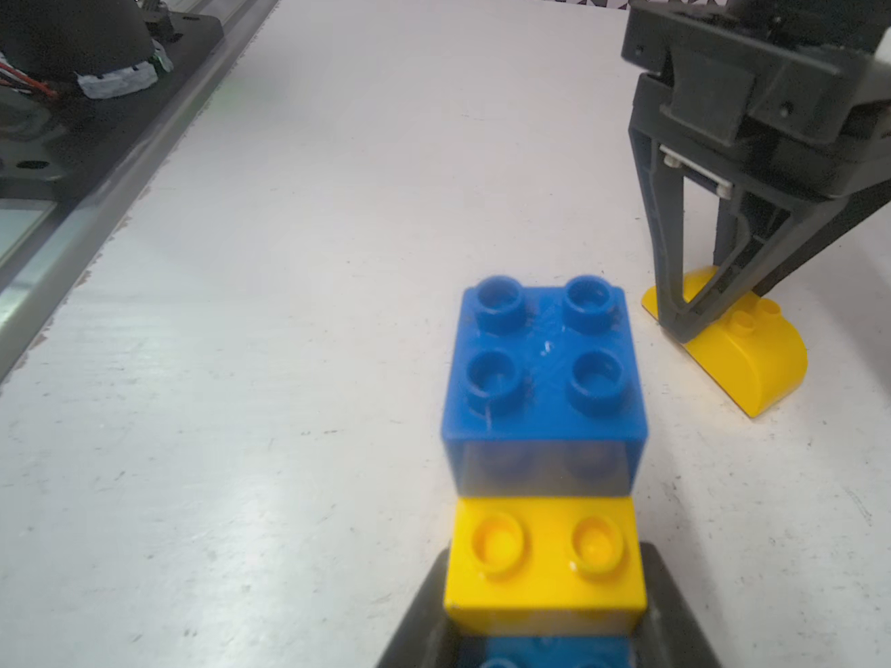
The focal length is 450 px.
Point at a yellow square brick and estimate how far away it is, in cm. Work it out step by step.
Pixel: (546, 561)
Edge pixels: (448, 566), (641, 565)
Size in the image = √((641 - 448)² + (566 - 565)²) = 193 px
Real size ≈ 2.6 cm
Depth = focal length × real size / size in the image = 450 × 2.6 / 193 = 6.1 cm
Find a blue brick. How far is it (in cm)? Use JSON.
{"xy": [505, 665], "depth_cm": 6.4}
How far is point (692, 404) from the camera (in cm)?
16.6
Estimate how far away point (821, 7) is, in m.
0.106
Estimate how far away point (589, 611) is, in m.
0.060
